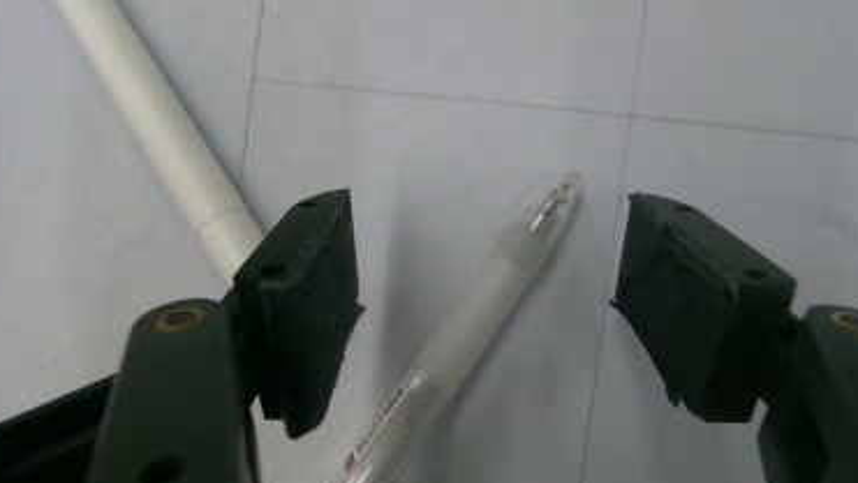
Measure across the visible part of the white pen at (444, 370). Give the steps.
True span ≈ 1.2 cm
Edges: (418, 353), (462, 382)
Apparent span = √((462 − 418)² + (382 − 353)²) = 53 px
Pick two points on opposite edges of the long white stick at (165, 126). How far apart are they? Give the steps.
True span ≈ 1.3 cm
Edges: (141, 142), (186, 113)
Apparent span = √((186 − 141)² + (142 − 113)²) = 54 px
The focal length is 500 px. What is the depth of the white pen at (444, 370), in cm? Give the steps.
Distance = focal length × true span / apparent span = 500 × 1.2 / 53 = 11.3 cm
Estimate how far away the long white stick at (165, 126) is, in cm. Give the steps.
Distance = focal length × true span / apparent span = 500 × 1.3 / 54 = 12.0 cm
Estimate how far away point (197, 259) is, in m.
0.129
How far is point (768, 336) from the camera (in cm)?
7.4
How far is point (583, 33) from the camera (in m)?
0.116
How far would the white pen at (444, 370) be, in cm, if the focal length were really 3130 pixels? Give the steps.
Distance = focal length × true span / apparent span = 3130 × 1.2 / 53 = 70.9 cm
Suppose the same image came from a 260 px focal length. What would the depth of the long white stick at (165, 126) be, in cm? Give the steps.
Distance = focal length × true span / apparent span = 260 × 1.3 / 54 = 6.3 cm
